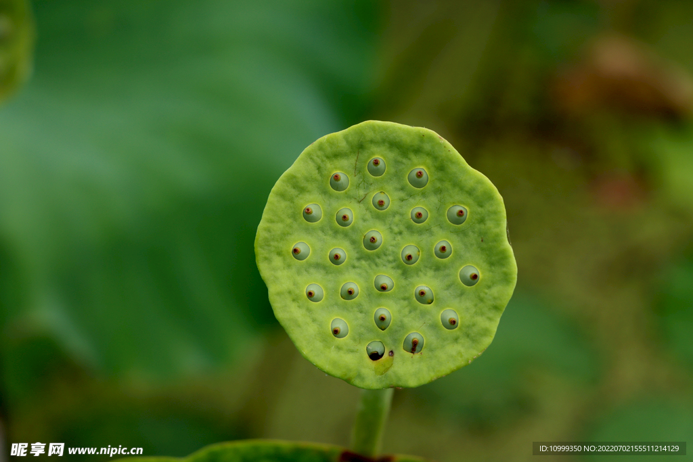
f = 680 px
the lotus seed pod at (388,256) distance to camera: 0.251 metres
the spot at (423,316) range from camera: 0.248 metres
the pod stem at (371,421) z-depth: 0.268 metres
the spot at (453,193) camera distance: 0.243 metres
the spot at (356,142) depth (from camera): 0.241 metres
